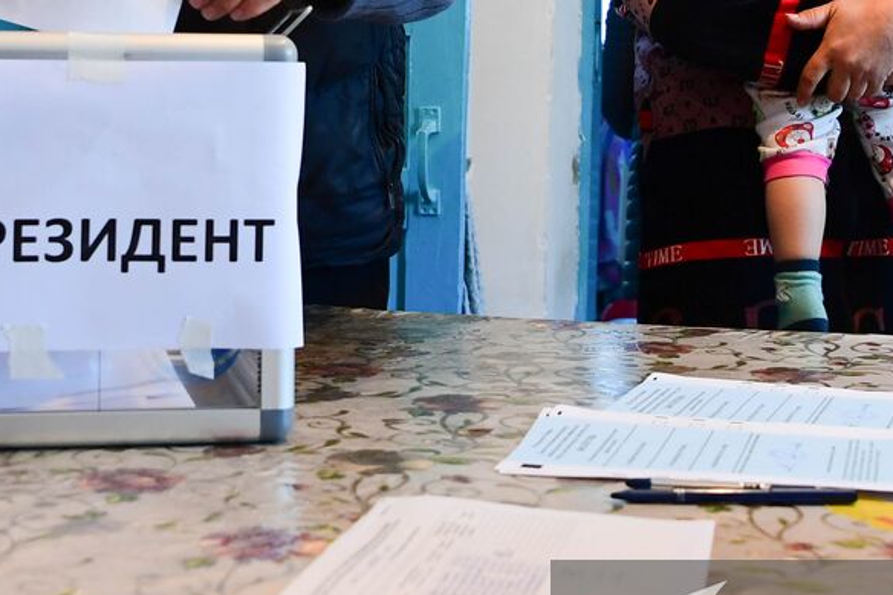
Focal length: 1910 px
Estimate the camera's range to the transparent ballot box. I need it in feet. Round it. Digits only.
4
